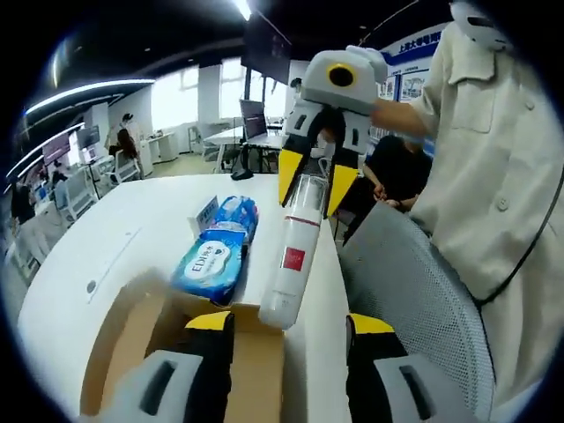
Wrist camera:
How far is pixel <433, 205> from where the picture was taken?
225 millimeters.
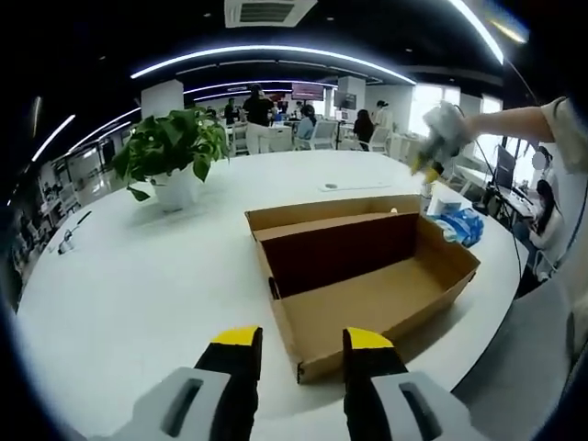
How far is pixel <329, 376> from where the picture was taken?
181 millimeters.
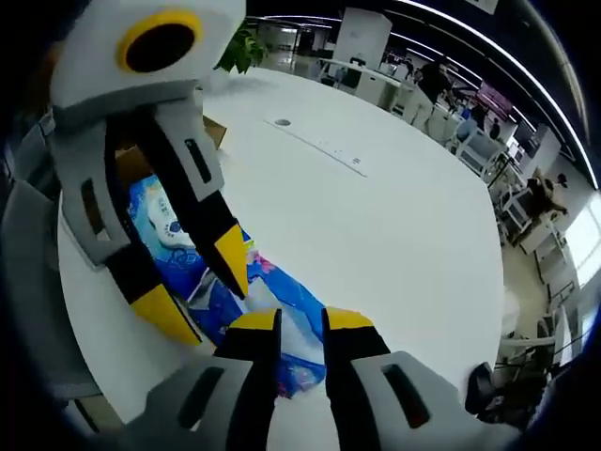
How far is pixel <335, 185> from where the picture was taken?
338 millimeters.
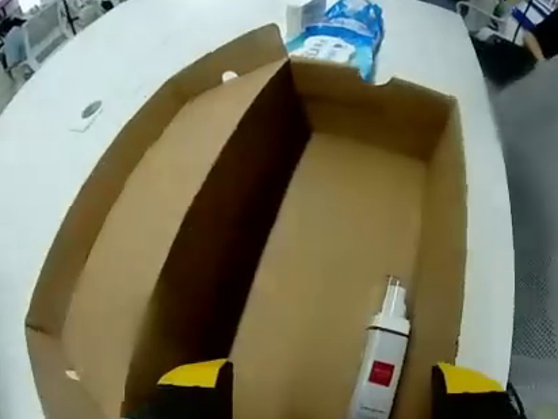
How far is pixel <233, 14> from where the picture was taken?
505 millimeters.
